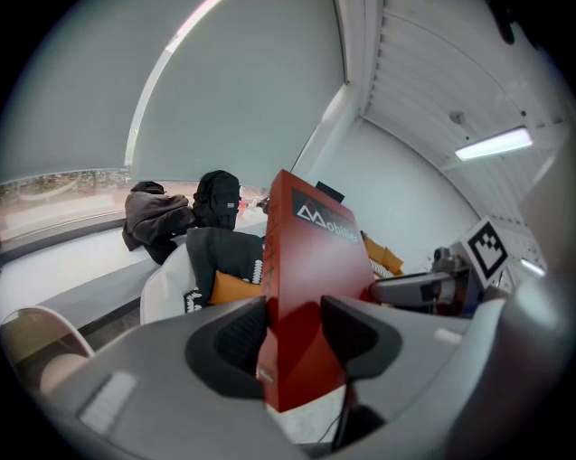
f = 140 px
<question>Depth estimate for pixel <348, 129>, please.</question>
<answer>209 centimetres</answer>
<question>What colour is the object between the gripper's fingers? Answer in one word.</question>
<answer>Red</answer>
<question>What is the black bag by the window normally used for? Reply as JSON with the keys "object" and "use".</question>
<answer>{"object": "backpack", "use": "carrying belongings"}</answer>
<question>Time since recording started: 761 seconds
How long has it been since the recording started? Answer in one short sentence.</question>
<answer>It has been 761 seconds since the recording started.</answer>
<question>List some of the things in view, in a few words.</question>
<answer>Box, backpack, jacket, window blinds, ceiling light, black-and-white marker</answer>
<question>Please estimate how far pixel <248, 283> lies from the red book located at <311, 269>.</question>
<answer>70 centimetres</answer>
